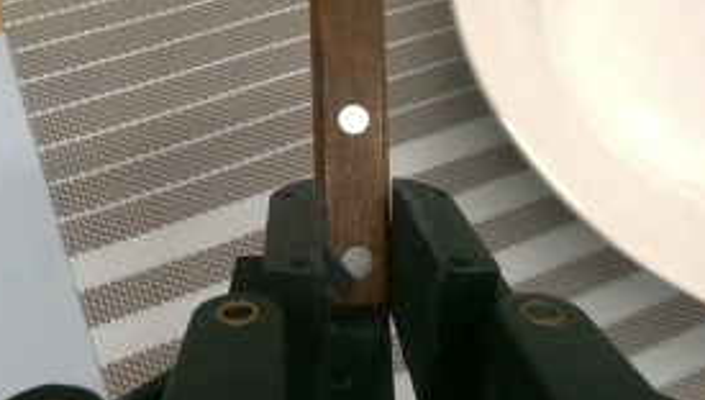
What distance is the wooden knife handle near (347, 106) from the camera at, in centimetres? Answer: Its depth is about 10.5cm.
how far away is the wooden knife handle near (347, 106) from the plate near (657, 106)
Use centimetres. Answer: I get 15.2cm.
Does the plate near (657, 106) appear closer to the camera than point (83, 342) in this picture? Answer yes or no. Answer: no
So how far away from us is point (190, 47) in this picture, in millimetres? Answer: Roughly 193mm.
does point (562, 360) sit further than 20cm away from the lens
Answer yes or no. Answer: no
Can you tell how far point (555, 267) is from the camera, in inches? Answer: Close to 7.3in.
